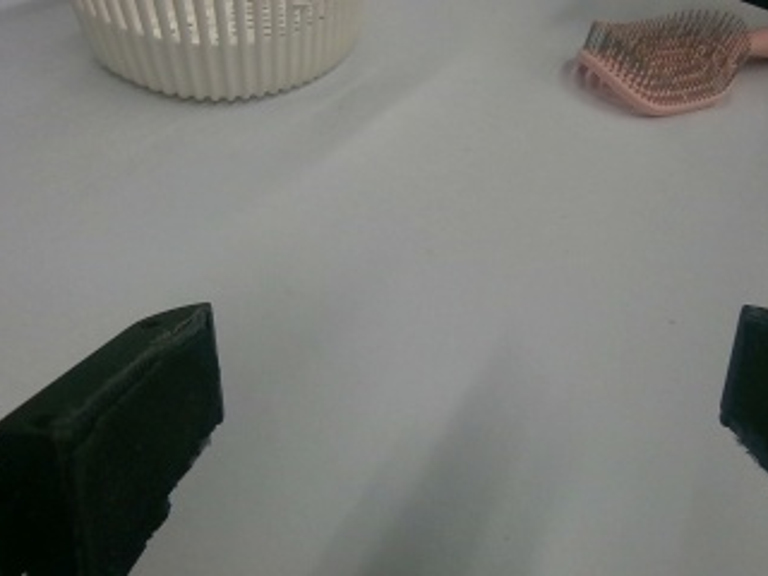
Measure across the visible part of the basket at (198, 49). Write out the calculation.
True size ≈ 12.4 cm
Edges: (92, 50), (349, 50)
Size in pixels = 349 − 92 = 257 px
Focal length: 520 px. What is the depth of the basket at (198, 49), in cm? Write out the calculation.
Distance from the camera = focal length × true size / size in pixels = 520 × 12.4 / 257 = 25.1 cm
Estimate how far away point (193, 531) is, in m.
0.141
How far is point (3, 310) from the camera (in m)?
0.172
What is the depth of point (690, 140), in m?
0.311
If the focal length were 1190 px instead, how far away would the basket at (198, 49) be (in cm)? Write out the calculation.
Distance from the camera = focal length × true size / size in pixels = 1190 × 12.4 / 257 = 57.4 cm
